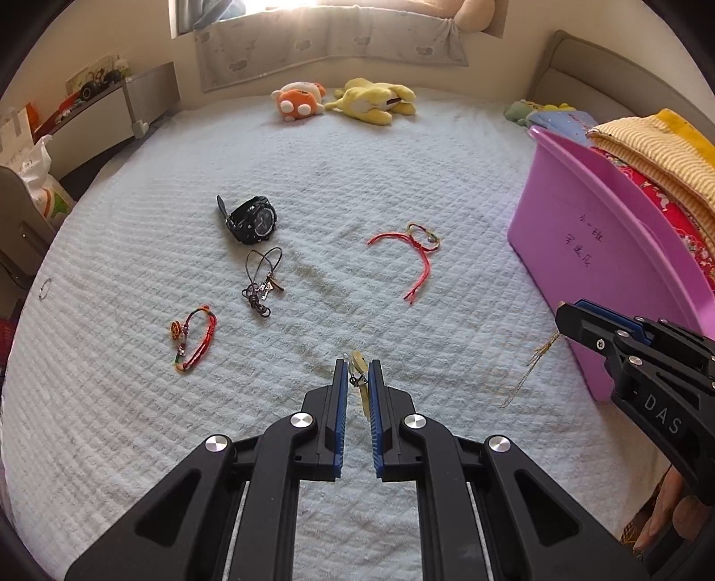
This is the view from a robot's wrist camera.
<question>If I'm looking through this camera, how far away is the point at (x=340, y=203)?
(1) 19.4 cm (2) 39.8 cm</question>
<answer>2</answer>
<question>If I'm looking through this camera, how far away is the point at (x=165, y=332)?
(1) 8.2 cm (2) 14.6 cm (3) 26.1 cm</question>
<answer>3</answer>
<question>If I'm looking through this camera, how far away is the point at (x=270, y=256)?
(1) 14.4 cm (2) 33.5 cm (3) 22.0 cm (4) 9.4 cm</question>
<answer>2</answer>
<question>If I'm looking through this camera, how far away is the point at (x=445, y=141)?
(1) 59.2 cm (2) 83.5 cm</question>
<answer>1</answer>
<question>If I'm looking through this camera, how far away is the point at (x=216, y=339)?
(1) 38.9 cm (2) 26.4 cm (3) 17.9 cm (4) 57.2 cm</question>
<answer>2</answer>
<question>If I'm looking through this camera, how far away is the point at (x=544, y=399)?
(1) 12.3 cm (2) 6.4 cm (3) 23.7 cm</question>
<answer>3</answer>
